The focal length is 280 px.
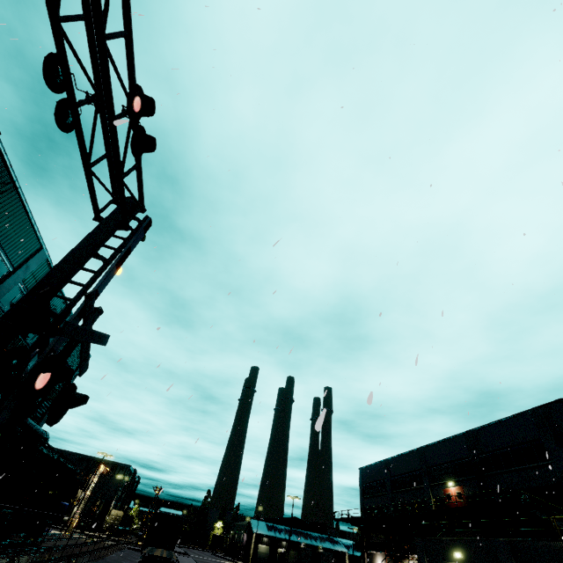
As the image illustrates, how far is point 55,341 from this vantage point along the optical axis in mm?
4754

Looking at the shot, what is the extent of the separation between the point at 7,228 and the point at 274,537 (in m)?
88.6

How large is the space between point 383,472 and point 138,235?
50.2 metres

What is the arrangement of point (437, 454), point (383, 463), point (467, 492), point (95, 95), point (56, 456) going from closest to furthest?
point (95, 95) < point (56, 456) < point (467, 492) < point (437, 454) < point (383, 463)

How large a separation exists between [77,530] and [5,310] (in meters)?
63.0

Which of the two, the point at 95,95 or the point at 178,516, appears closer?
the point at 95,95

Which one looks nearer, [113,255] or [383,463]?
[113,255]

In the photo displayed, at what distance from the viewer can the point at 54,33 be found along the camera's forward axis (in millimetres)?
4910

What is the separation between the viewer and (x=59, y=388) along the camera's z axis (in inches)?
1093

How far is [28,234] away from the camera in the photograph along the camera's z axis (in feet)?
60.0

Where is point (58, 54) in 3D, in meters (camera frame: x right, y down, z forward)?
(-4.05, -4.13, 5.12)

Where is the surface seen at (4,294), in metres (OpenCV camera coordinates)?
(-17.37, 0.80, 17.67)

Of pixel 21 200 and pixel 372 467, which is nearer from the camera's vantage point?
pixel 21 200

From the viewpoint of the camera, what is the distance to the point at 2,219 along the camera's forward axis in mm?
16141

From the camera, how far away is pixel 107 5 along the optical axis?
4.80 metres

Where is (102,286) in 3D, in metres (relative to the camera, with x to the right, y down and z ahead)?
(-3.62, 0.10, 5.70)

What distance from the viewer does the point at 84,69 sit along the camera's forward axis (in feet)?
18.8

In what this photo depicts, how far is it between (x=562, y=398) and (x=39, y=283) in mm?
34893

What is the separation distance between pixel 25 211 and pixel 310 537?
91.0 m

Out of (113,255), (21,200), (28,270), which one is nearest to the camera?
(113,255)

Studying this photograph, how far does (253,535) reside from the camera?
66.0 m

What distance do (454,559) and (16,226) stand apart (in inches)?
1452

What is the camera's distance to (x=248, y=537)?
69.8 m
